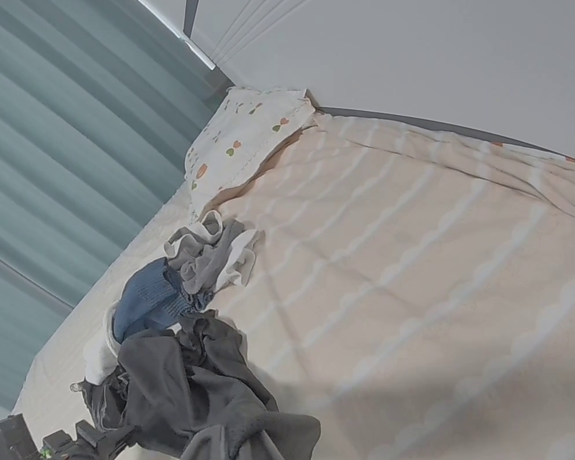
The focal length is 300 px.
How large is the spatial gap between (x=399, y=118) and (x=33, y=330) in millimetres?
2436

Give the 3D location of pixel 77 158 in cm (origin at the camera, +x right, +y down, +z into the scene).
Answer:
(-110.2, -42.3, 136.1)

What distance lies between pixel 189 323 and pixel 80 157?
145.9cm

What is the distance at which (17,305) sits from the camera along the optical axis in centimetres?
147.2

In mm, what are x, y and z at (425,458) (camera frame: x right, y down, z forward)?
(110, 160, 178)

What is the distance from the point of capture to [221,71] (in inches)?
50.05

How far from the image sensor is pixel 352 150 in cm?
54.9

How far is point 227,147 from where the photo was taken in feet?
2.465

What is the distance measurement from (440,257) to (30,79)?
184.0 cm

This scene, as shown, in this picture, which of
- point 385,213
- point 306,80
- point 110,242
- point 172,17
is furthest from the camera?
point 110,242

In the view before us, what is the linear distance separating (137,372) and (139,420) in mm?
68

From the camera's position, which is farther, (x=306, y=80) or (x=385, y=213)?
(x=306, y=80)

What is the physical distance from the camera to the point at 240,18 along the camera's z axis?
1.941ft

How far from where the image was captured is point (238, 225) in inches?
22.51

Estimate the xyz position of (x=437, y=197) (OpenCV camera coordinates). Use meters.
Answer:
(0.180, -0.042, 0.353)

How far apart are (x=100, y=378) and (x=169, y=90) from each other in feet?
4.791

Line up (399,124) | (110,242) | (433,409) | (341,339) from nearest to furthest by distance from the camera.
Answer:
(433,409)
(341,339)
(399,124)
(110,242)

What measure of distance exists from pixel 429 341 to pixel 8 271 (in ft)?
7.230

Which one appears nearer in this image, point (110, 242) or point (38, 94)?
point (38, 94)

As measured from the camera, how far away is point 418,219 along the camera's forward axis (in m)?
0.351

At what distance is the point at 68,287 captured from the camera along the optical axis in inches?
62.52

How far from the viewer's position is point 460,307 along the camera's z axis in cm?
25.0

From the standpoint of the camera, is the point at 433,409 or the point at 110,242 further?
the point at 110,242
